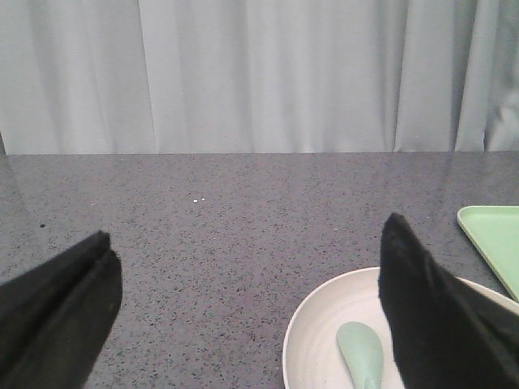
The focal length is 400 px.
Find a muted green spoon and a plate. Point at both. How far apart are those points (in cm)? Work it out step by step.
Muted green spoon: pixel (359, 342), depth ≈ 33.0 cm
Plate: pixel (314, 364), depth ≈ 32.7 cm
Gap in the image plane ≈ 4.1 cm
Depth gap = 33.0 - 32.7 = 0.3 cm
Distance = √(gap in the image plane² + depth gap²) = √(4.1² + 0.3²) = 4.1 cm
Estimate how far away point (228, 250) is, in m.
0.47
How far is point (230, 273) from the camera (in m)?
0.44
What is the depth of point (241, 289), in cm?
41.4
